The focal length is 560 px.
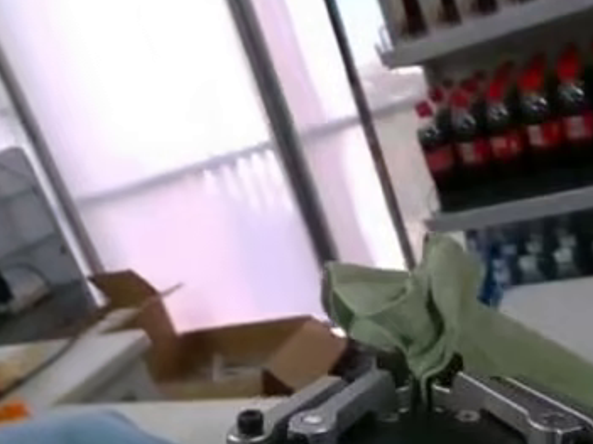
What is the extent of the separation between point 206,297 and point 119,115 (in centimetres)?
86.3

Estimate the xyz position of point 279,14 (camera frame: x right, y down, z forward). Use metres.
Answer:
(-0.050, -0.710, 1.940)

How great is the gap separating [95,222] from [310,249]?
3.637ft

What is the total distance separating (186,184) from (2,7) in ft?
3.599

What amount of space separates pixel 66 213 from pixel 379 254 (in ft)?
5.183

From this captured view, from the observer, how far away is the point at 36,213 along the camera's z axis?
280.0cm

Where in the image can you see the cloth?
(408, 309)

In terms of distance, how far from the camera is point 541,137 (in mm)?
1008

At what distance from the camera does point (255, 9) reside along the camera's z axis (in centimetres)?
196.4

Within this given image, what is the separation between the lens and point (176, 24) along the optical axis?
2.181 m

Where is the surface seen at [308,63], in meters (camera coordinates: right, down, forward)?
(0.048, -0.547, 1.944)

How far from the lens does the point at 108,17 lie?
2.322 metres

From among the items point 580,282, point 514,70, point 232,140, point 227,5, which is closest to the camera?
point 580,282

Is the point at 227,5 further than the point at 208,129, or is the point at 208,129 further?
the point at 208,129

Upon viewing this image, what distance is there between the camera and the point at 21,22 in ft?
8.367

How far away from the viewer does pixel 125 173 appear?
8.428 ft

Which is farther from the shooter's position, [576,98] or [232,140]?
[232,140]

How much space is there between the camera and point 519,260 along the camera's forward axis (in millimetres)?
1159
